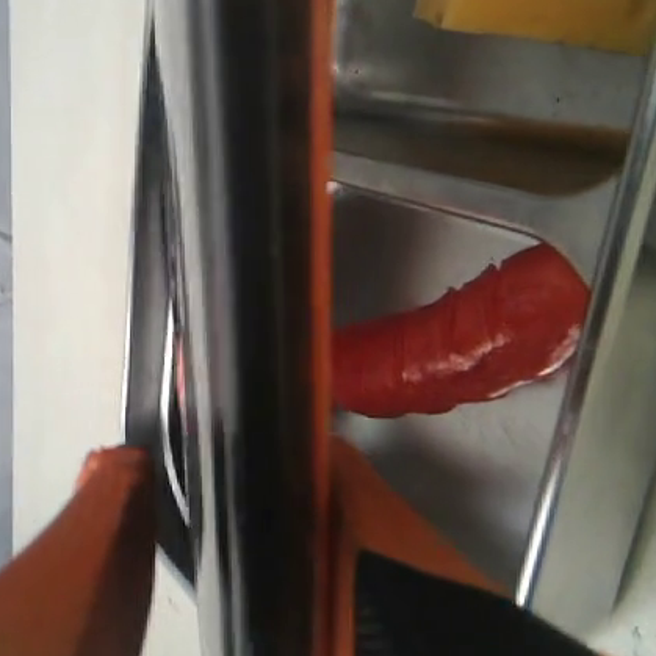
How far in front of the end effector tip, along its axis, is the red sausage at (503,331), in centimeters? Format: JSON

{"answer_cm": 6.0}

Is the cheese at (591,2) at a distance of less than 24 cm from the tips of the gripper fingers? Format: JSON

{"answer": true}

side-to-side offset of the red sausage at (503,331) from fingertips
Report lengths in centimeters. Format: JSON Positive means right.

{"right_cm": 6.2}

